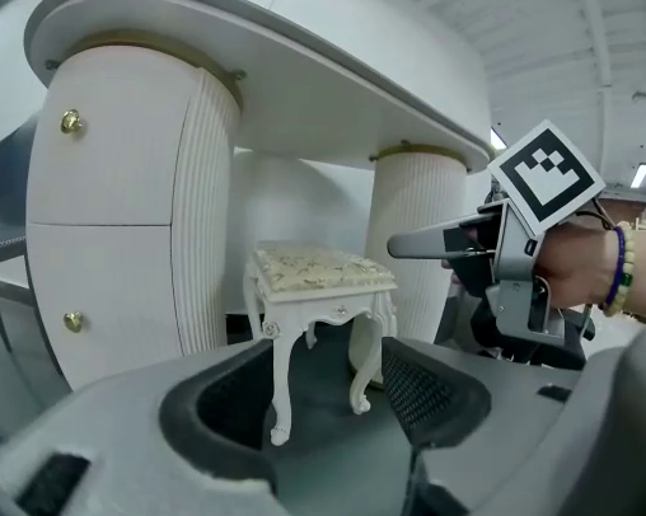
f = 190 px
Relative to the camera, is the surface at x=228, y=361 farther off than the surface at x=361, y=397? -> no
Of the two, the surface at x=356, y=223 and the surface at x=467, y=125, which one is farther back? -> the surface at x=356, y=223
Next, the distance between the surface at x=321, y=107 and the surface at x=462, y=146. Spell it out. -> thirty-five centimetres
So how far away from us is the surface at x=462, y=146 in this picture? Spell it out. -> thirty-six centimetres
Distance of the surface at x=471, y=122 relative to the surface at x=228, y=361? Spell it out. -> fifty-seven centimetres
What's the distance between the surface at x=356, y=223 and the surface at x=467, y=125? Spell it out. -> fifty-nine centimetres
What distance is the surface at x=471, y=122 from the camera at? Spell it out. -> thirty-one centimetres
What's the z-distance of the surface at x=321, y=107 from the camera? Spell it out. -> thirty-one centimetres
